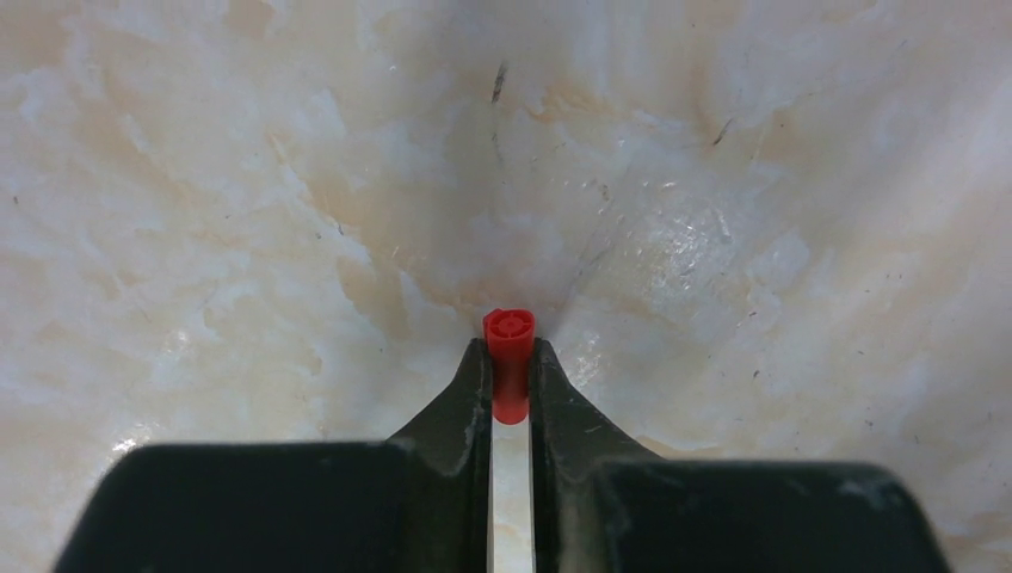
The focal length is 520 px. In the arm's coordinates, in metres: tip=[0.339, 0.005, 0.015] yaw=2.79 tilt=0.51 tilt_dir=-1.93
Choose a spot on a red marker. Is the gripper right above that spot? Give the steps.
Red marker: at (507, 325)
Where the gripper would land: (514, 353)
Error right in the image ≈ -0.002 m
Error up in the image ≈ 0.015 m
Image right, in the arm's axes = (cos(yaw), sin(yaw)) = (cos(2.79), sin(2.79)) = (-0.939, 0.344)
Image up, in the arm's axes = (-sin(yaw), cos(yaw)) = (-0.344, -0.939)
Move = error right × image right + error up × image up = -0.002 × (-0.939, 0.344) + 0.015 × (-0.344, -0.939) = (-0.003, -0.015) m
New position = tip + move = (0.339, 0.005) + (-0.003, -0.015) = (0.336, -0.010) m
Length of the move = √((-0.003)² + (-0.015)²) = 0.015 m
Lined up (within 0.02 m)? 0.015 < 0.02, so yes
